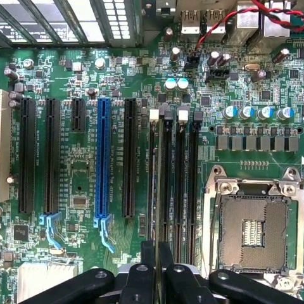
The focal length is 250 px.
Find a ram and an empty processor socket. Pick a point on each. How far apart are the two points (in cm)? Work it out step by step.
Ram: at (156, 190), depth ≈ 19.4 cm
Empty processor socket: at (256, 228), depth ≈ 19.0 cm
Gap in the image plane ≈ 8.2 cm
Depth gap = 19.4 - 19.0 = 0.4 cm
Distance = √(gap in the image plane² + depth gap²) = √(8.2² + 0.4²) = 8.2 cm
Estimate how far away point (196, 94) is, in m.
0.194
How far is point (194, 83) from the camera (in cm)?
19.4
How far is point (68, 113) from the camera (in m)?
0.200
